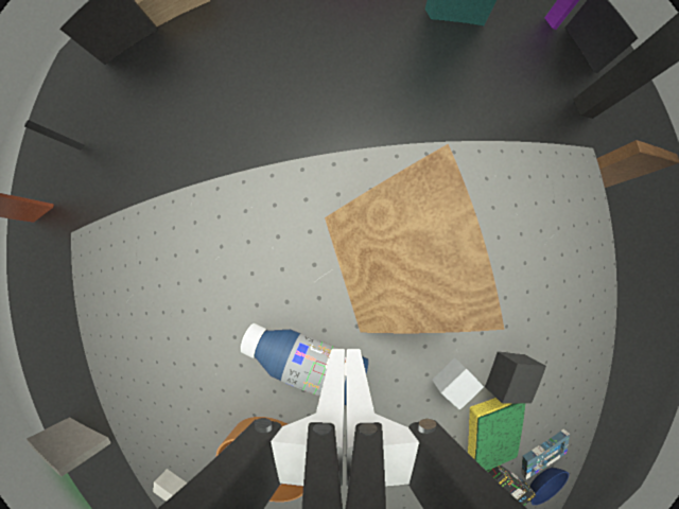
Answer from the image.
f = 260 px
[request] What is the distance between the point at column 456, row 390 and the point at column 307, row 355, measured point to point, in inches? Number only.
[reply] 5.5
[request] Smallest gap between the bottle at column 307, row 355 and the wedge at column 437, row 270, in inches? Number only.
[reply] 0.9
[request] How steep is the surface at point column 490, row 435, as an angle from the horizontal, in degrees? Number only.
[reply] 0
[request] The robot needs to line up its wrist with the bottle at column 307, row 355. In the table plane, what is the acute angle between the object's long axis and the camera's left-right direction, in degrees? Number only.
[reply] 21
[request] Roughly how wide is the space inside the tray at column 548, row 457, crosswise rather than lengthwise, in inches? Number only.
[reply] 1.1
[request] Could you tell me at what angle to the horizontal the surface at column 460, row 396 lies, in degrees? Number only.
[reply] 0
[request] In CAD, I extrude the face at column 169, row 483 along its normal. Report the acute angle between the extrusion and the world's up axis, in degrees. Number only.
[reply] 90
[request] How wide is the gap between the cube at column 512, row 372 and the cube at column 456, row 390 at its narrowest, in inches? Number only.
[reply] 0.9
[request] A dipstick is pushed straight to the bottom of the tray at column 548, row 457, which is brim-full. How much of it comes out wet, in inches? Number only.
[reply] 0.3
